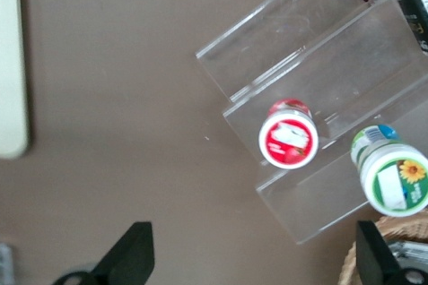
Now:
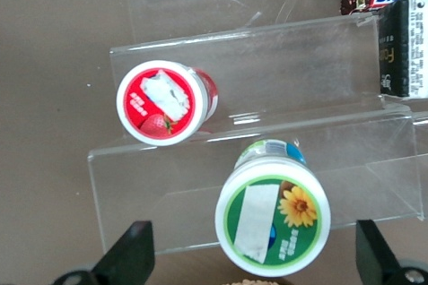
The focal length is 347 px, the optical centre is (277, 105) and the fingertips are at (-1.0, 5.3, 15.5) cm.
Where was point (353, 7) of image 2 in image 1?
out of view
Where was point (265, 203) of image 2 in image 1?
[392, 177]
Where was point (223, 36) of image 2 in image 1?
[291, 67]
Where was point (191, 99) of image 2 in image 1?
[307, 130]
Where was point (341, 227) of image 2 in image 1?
out of view
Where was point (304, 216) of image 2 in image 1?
[417, 174]
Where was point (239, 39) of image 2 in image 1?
[303, 64]
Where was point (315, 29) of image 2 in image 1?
[352, 29]
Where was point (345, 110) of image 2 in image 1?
[403, 79]
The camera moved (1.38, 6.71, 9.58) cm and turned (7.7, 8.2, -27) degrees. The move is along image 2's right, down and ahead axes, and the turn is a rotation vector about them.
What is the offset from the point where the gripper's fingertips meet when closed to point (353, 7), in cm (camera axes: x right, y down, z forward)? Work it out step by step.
In image 1: out of view, so can't triangulate
Depth by eye: about 34.9 cm
Right of the camera = (x - centre x) * depth / focal length = (353 - 277) * 34.9 / 347 = 7.6 cm
Down from the camera = (y - centre y) * depth / focal length = (7 - 105) * 34.9 / 347 = -9.9 cm
From the fingertips = (right, down, depth) - fingertips = (7.6, -9.9, 34.9) - (-1.0, 5.3, 15.5) = (8.6, -15.2, 19.4) cm
Between the fingers? no
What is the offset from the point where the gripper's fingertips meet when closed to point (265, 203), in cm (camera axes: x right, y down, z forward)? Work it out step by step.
In image 1: (392, 177)
Lens distortion: small
Without the rotation = (392, 177) rotated by (-7.7, -8.2, 27) degrees = (288, 257)
Disparity in y = 257 - 203 = 54 px
Pixels from centre = 257 - 105 = 152 px
Depth = (focal length * move down - pixels from centre * move ahead) / disparity = (347 * 6.71 - 152 * 9.58) / 54 = (2328.37 - 1456.16) / 54 = 872.21 / 54 = 16.2 cm
Right of the camera = (x - centre x) * depth / focal length = (265 - 277) * 16.2 / 347 = -0.6 cm
Down from the camera = (y - centre y) * depth / focal length = (203 - 105) * 16.2 / 347 = 4.6 cm
From the fingertips = (right, down, depth) - fingertips = (-0.6, 4.6, 16.2) - (-1.0, 5.3, 15.5) = (0.4, -0.7, 0.7) cm
Between the fingers? maybe
